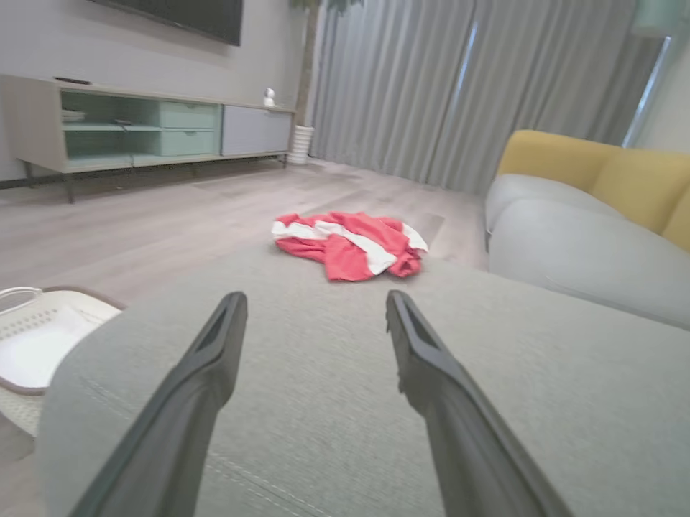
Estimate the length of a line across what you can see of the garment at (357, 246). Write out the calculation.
True size ≈ 21.4 cm
Edges: (277, 244), (427, 249)
Size in the image = √((427 − 277)² + (249 − 244)²) = 150 px
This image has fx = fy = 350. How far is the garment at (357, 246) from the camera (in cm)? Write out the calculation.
Distance = focal length × true size ÷ size in the image = 350 × 21.4 ÷ 150 = 49.9 cm
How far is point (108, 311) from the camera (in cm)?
69.0
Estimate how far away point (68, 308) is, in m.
0.725
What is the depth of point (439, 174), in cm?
364.7
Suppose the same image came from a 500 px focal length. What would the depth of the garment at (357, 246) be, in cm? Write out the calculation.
Distance = focal length × true size ÷ size in the image = 500 × 21.4 ÷ 150 = 71.3 cm
